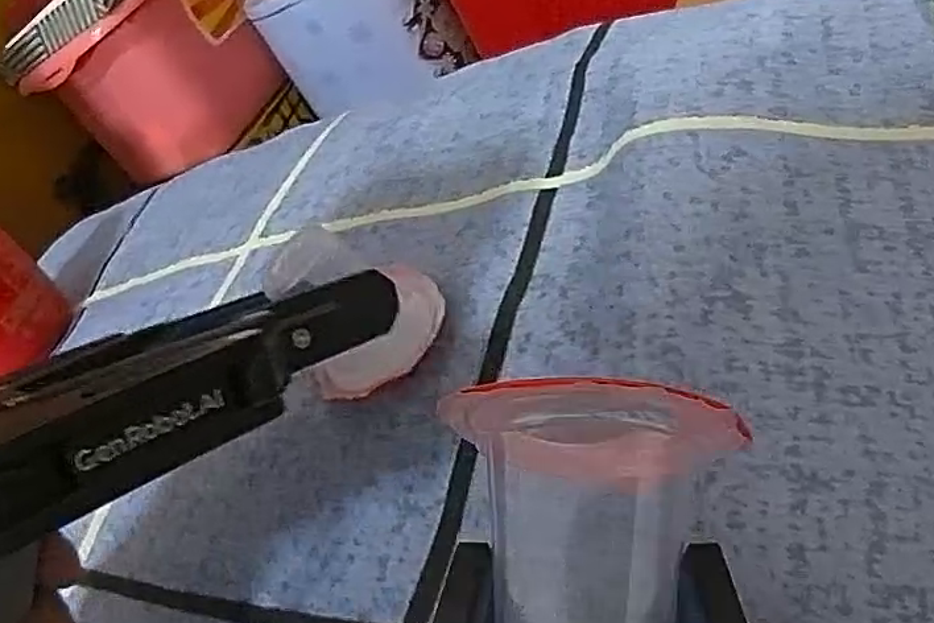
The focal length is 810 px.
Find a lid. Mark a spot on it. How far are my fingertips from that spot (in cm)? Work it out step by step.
Where the fingertips would meet: pixel (586, 592), depth ≈ 12.9 cm
Lid: pixel (603, 430), depth ≈ 10.9 cm
Forward = object depth - fingertip depth = 10.9 - 12.9 = -2.0 cm
Right of the fingertips ≈ 0.2 cm
Down from the fingertips ≈ -2.8 cm
Straight-line distance = √(forward² + right² + down²) = √((-2.0)² + 0.2² + (-2.8)²) = 3.4 cm
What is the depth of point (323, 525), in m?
0.214
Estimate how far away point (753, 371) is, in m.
0.185
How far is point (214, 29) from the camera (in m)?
0.734
